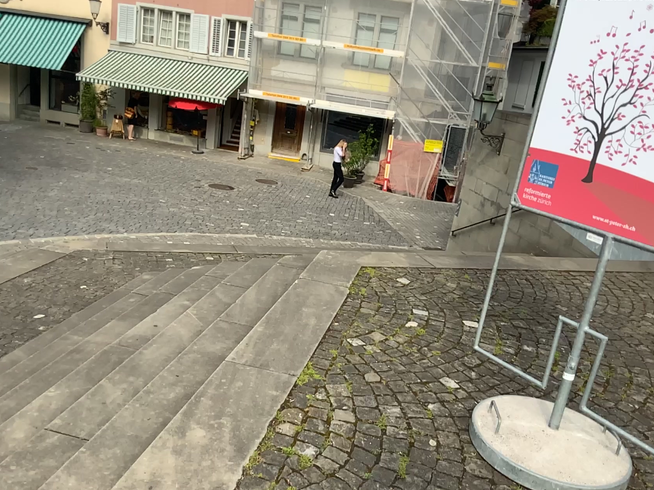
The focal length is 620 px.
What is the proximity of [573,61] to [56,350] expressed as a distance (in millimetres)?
3608

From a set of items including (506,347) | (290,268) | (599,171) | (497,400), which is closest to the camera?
(599,171)

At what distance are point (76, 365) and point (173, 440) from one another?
5.86 ft

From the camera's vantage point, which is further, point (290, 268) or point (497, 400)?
point (290, 268)

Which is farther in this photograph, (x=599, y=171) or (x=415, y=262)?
(x=415, y=262)

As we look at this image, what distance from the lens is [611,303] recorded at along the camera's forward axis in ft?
15.4

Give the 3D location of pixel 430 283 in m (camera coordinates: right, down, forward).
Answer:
(0.74, 0.27, 4.46)

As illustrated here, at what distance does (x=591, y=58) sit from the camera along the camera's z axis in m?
2.38

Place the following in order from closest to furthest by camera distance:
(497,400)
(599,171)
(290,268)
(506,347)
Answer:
(599,171) → (497,400) → (506,347) → (290,268)

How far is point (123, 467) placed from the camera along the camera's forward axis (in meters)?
2.27

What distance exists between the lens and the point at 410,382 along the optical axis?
2.98m

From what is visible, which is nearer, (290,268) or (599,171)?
(599,171)

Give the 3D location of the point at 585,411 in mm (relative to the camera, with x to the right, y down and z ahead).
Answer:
(1156, 747, 2780)

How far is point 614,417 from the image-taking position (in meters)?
3.04

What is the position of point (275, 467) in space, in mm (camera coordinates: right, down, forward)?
(-181, 783, 2189)

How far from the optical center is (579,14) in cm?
242

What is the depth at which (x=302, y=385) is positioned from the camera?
2.77 metres

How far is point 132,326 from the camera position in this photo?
434cm

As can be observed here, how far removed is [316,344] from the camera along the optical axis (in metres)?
3.18

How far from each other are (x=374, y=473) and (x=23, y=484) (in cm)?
130

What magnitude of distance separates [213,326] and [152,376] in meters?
0.61

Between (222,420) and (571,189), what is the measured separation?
162cm

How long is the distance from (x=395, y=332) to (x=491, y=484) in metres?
1.26
